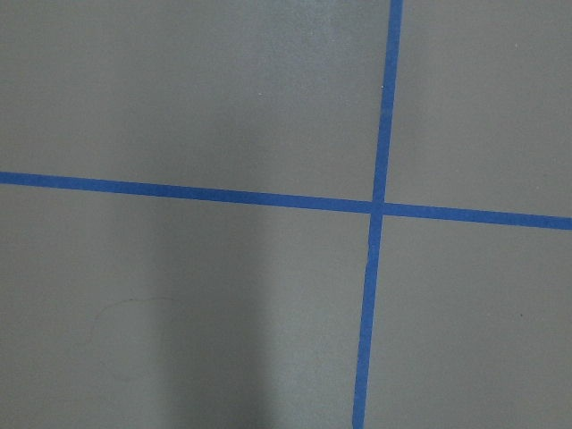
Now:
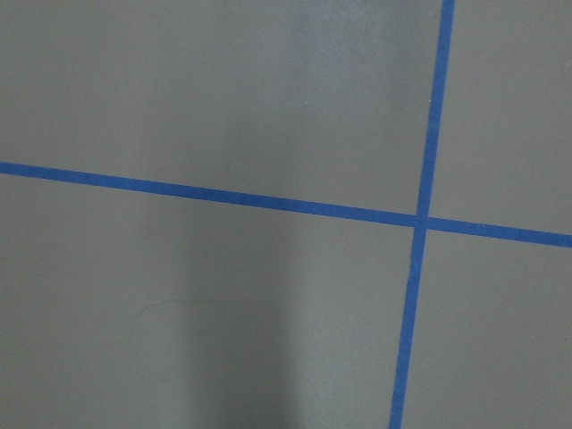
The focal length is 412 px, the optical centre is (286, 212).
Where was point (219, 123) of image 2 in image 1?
[172, 117]
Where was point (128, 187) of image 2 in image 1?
[83, 185]
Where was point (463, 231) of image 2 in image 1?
[419, 215]
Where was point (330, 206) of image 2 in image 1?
[287, 196]
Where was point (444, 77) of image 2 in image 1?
[395, 63]
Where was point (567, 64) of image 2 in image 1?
[515, 47]
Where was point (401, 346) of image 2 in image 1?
[363, 331]
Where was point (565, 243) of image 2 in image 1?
[517, 223]
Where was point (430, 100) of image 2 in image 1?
[382, 87]
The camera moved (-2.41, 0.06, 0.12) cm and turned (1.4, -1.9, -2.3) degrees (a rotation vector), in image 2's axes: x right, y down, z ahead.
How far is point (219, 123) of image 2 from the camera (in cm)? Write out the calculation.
Match in image 1: (172, 117)
Lens distortion: small
Corrected for the turn = (172, 117) rotated by (-1.4, 1.9, 2.3) degrees = (191, 124)
Parallax in x = 191 − 219 = -28 px
Pixels from centre = 191 − 286 = -95 px
Depth = (focal length × move right − pixels from centre × move ahead) / parallax = (412 × (-2.41) − (-95) × 0.12) / (-28) = (-992.92 − (-11.4)) / (-28) = -981.52 / (-28) = 35.1 cm
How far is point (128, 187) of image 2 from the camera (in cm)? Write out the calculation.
Match in image 1: (83, 185)
Lens distortion: small
Corrected for the turn = (83, 185) rotated by (-1.4, 1.9, 2.3) degrees = (101, 188)
Parallax in x = 101 − 128 = -27 px
Pixels from centre = 101 − 286 = -185 px
Depth = (focal length × move right − pixels from centre × move ahead) / parallax = (412 × (-2.41) − (-185) × 0.12) / (-27) = (-992.92 − (-22.2)) / (-27) = -970.72 / (-27) = 36.0 cm
